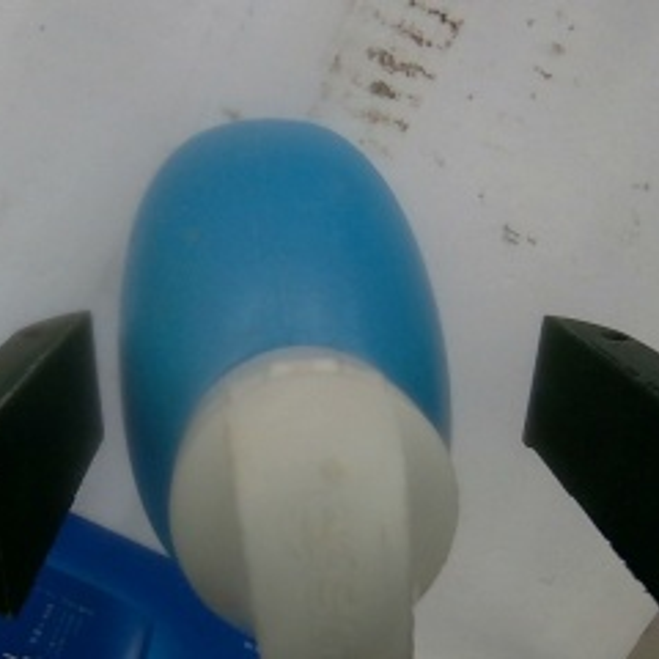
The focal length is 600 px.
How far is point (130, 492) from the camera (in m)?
0.262
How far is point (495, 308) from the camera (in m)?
0.254
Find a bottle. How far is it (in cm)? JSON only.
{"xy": [286, 377], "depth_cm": 6.6}
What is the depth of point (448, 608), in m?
0.279
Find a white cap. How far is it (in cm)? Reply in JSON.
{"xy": [314, 490], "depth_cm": 5.9}
